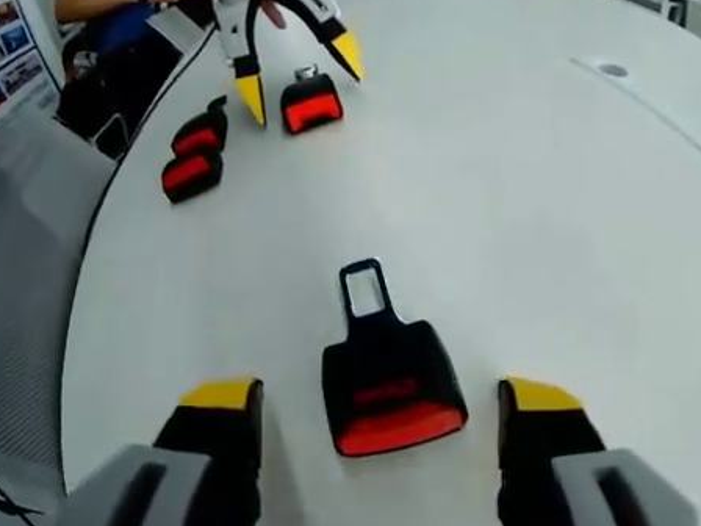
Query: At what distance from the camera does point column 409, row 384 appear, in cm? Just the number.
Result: 10.3
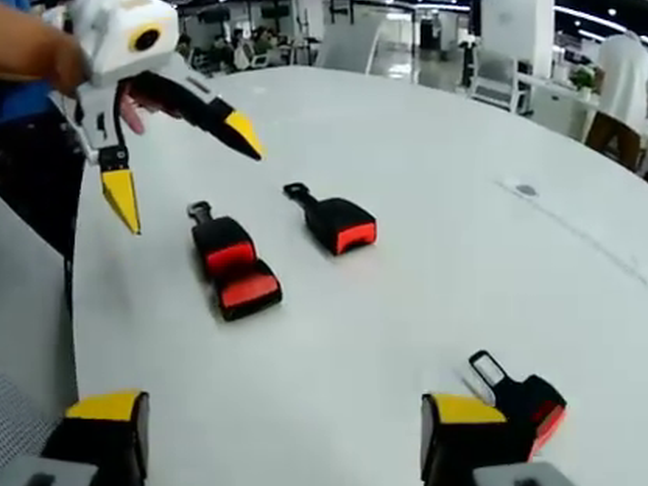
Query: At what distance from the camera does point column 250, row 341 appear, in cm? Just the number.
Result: 23.5
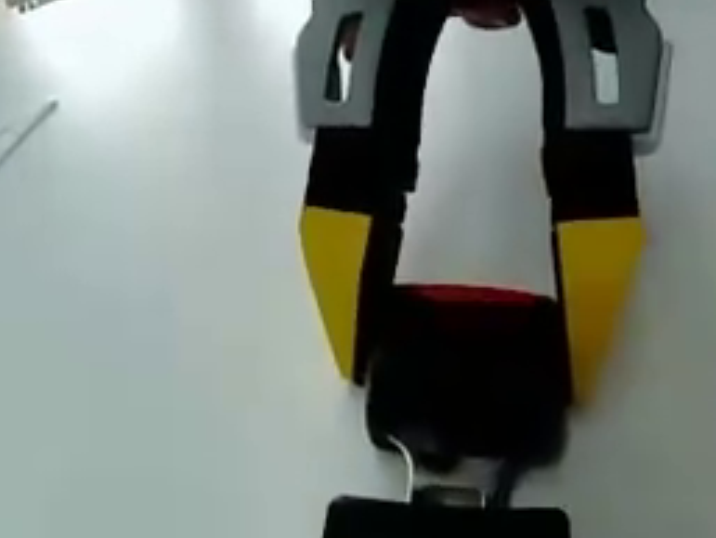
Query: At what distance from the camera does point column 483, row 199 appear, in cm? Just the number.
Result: 22.8
